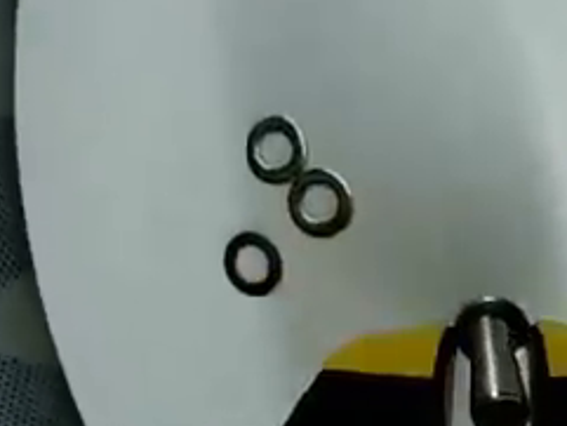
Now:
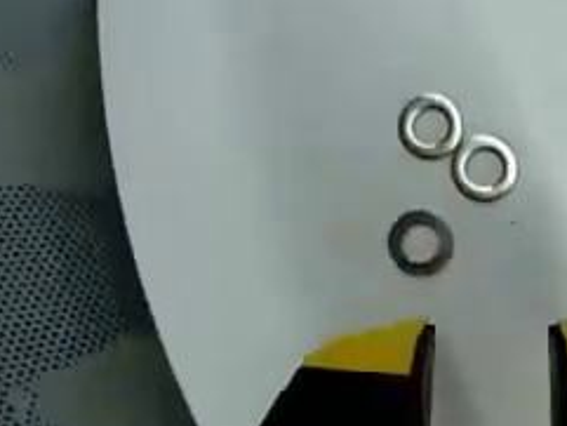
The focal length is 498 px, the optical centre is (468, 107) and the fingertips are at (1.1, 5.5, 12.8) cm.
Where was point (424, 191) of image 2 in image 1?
[263, 213]
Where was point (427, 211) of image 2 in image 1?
[260, 233]
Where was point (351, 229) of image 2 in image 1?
[197, 236]
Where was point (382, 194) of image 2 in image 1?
[225, 207]
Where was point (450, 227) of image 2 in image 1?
[280, 252]
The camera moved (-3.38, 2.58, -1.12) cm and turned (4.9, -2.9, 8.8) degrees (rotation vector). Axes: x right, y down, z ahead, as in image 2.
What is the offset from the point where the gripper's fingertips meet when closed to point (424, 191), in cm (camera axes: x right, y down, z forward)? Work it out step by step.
Same point in image 1: (263, 213)
Lens distortion: too large to triangulate
Depth: about 14.5 cm
Right of the camera = (x - centre x) * depth / focal length = (424 - 468) * 14.5 / 498 = -1.3 cm
Down from the camera = (y - centre y) * depth / focal length = (191 - 107) * 14.5 / 498 = 2.4 cm
Offset = (right, down, depth) - fingertips = (-1.3, 2.4, 14.5) - (1.1, 5.5, 12.8) = (-2.4, -3.1, 1.7) cm
Between the fingers? no
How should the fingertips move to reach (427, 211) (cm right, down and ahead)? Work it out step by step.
Same point in image 1: (260, 233)
Lens distortion: too large to triangulate
Depth: about 14.2 cm
Right of the camera = (x - centre x) * depth / focal length = (427 - 468) * 14.2 / 498 = -1.2 cm
Down from the camera = (y - centre y) * depth / focal length = (211 - 107) * 14.2 / 498 = 3.0 cm
Offset = (right, down, depth) - fingertips = (-1.2, 3.0, 14.2) - (1.1, 5.5, 12.8) = (-2.3, -2.5, 1.4) cm
Between the fingers? no
